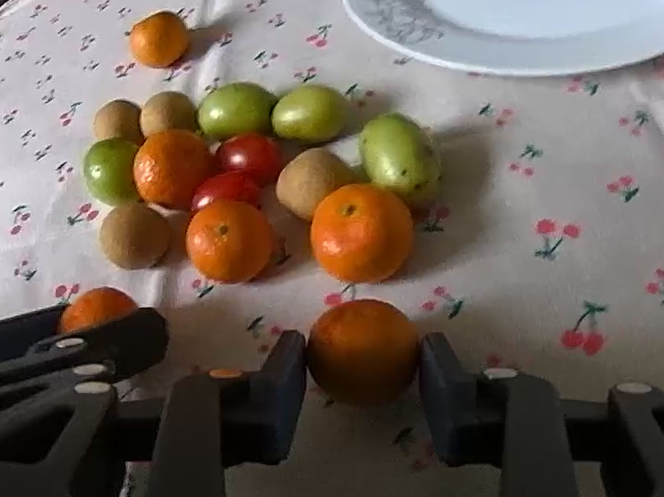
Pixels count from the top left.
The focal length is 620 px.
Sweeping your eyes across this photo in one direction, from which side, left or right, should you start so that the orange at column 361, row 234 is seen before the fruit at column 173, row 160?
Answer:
Right.
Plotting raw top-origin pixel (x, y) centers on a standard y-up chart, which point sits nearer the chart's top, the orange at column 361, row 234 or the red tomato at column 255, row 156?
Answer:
The orange.
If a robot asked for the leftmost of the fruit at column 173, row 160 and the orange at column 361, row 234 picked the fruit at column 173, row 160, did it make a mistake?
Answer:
No.
